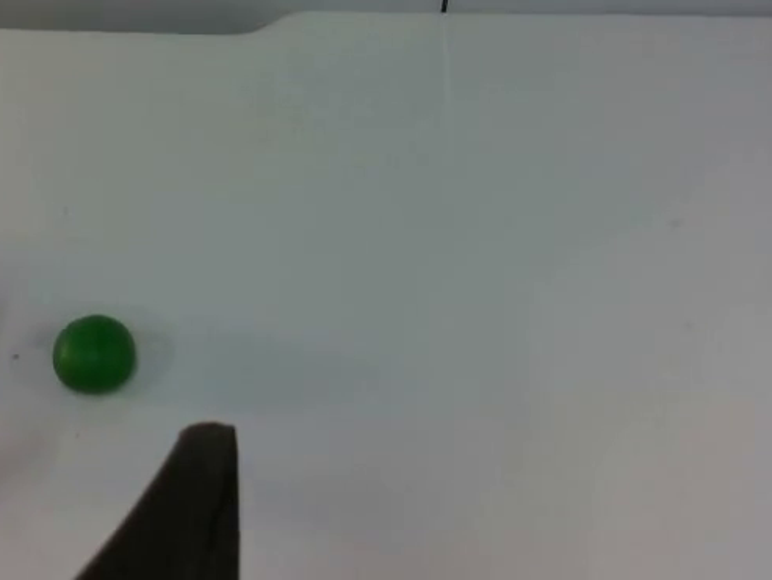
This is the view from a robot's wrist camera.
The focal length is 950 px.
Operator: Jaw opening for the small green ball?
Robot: 43 mm
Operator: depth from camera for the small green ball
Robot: 505 mm
